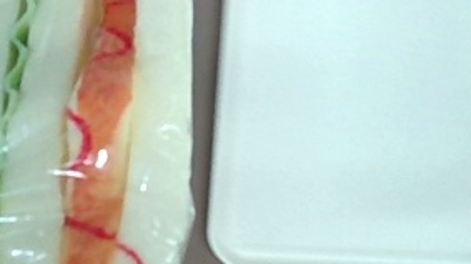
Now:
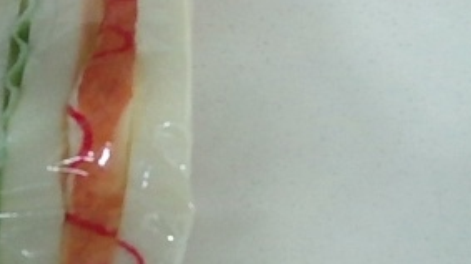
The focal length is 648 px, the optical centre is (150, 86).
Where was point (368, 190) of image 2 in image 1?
[433, 83]
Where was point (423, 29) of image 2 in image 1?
out of view
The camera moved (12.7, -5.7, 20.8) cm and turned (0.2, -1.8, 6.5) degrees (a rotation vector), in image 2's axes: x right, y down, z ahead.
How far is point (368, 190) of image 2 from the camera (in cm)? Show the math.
In image 1: (433, 83)
Lens distortion: small
Without the rotation = (433, 83) rotated by (-0.2, 1.8, -6.5) degrees = (455, 52)
Parallax in y = 52 − 190 = -138 px
Pixels from centre = 52 − 86 = -34 px
Depth = (focal length × move down − pixels from centre × move ahead) ÷ parallax = (648 × (-5.7) − (-34) × 20.8) ÷ (-138) = (-3693.6 − (-707.2)) ÷ (-138) = -2986.4 ÷ (-138) = 21.6 cm
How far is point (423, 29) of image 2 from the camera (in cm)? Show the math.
In image 1: out of view, so can't triangulate
Depth ≈ 19.6 cm
